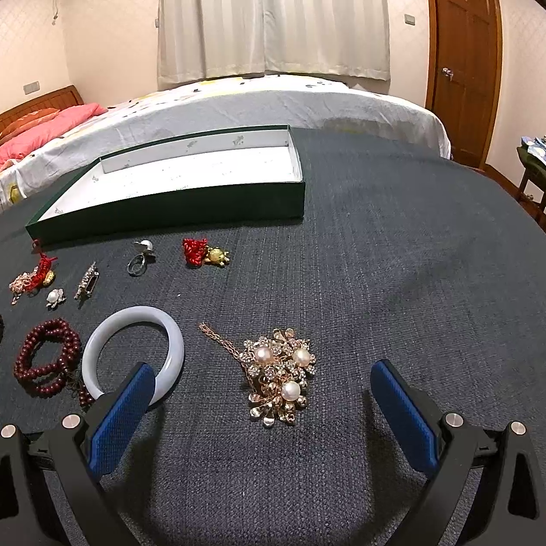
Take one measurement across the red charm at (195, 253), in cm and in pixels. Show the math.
Physical size ~ 2.0 cm
Edges: (195, 239), (195, 266)
Size in the image = 266 - 239 = 27 px
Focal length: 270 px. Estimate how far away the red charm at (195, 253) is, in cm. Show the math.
Depth = focal length * physical size / size in the image = 270 * 2.0 / 27 = 20.0 cm
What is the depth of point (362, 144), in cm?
37.9
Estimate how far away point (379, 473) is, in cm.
9.1
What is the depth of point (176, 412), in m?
0.120
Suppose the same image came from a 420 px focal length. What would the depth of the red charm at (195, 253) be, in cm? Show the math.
Depth = focal length * physical size / size in the image = 420 * 2.0 / 27 = 31.1 cm
